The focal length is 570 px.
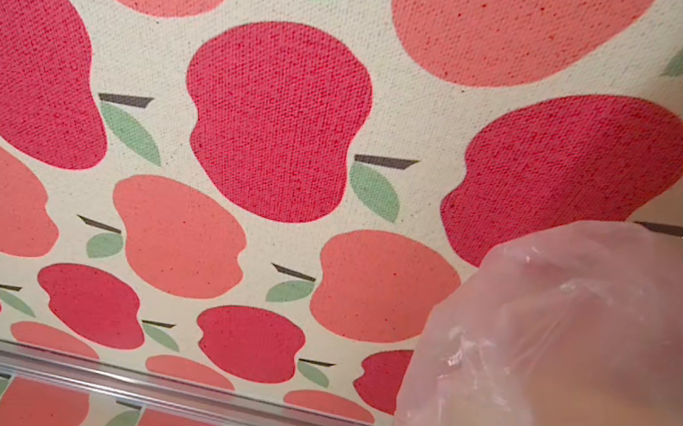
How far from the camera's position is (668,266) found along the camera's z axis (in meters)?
0.222

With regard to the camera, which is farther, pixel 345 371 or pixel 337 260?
pixel 345 371

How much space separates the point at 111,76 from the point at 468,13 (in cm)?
25.4

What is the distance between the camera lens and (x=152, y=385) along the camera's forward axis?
801 mm

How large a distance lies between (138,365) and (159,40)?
55.0 cm

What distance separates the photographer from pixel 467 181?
17.48 inches

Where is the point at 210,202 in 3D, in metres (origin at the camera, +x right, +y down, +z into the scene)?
(-0.121, -0.009, 0.503)

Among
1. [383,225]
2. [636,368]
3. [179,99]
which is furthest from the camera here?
[383,225]

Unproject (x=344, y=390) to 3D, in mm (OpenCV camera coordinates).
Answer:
(-1, 218, 743)

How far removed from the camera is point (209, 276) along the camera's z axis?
59.4cm

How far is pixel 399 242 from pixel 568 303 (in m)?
0.291

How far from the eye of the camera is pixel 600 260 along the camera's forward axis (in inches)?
8.87

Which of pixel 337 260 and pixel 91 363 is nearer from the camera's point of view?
pixel 337 260

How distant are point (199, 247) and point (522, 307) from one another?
39.1 cm

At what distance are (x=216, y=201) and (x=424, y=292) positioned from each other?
8.36 inches

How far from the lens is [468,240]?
1.615ft

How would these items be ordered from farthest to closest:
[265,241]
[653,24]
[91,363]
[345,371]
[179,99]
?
[91,363]
[345,371]
[265,241]
[179,99]
[653,24]

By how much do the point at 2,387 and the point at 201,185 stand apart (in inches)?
21.37

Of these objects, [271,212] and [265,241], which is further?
[265,241]

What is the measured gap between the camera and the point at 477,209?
465mm

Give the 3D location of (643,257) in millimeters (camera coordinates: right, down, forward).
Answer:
(106, 16, 224)

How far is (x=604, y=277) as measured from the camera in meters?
0.218

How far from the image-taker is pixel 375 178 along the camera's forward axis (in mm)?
454
